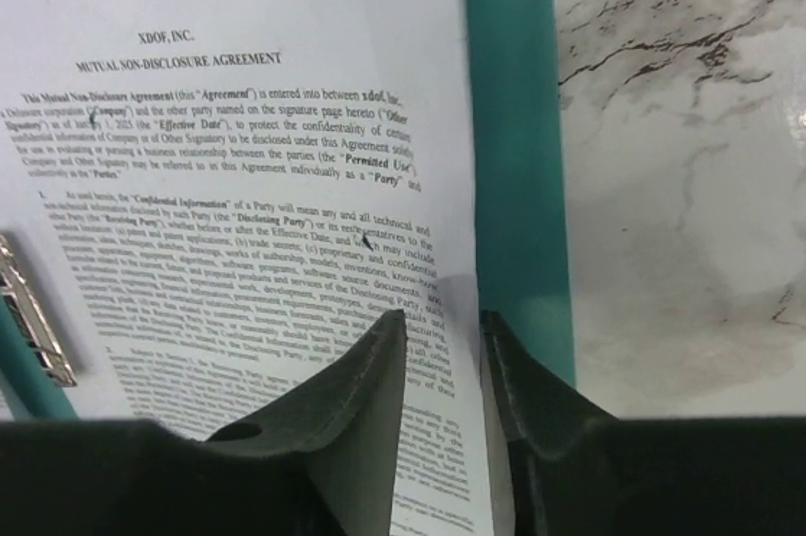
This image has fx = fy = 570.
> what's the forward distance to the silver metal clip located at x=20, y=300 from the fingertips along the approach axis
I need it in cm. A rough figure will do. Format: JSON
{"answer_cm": 5}
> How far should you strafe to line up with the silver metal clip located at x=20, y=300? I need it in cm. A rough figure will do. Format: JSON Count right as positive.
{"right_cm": -18}
